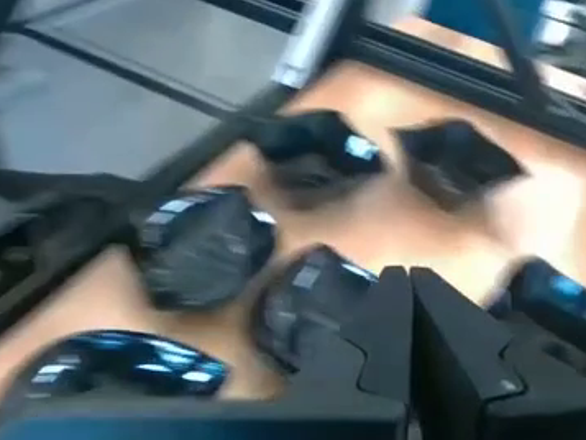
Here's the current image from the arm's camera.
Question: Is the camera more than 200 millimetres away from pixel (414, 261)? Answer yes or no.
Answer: Yes.

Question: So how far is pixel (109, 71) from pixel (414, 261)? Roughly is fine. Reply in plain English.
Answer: I get 2010 millimetres.

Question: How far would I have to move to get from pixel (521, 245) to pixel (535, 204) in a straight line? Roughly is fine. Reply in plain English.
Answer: It's about 60 millimetres.

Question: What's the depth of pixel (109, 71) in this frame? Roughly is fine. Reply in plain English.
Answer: I'd estimate 2111 millimetres.

